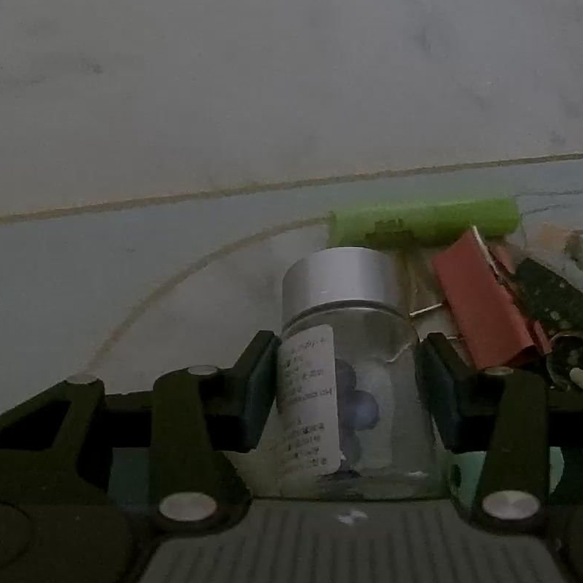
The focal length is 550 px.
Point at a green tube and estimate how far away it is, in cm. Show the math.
Position in the image: (422, 218)
Endpoints: (328, 233), (520, 218)
Span in pixels = √((520 − 328)² + (233 − 218)²) = 193 px
Real span ≈ 7.7 cm
Depth = focal length × real span ÷ span in pixels = 550 × 7.7 ÷ 193 = 21.9 cm
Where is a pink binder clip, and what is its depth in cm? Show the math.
Position in the image: (484, 303)
Endpoints: (454, 324), (512, 289)
Span in pixels = √((512 − 454)² + (324 − 289)²) = 68 px
Real span ≈ 2.4 cm
Depth = focal length × real span ÷ span in pixels = 550 × 2.4 ÷ 68 = 19.4 cm
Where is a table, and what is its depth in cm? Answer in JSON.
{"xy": [209, 76], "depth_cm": 24.3}
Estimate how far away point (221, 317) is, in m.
0.176
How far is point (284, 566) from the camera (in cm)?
5.0
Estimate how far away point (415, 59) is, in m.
0.278
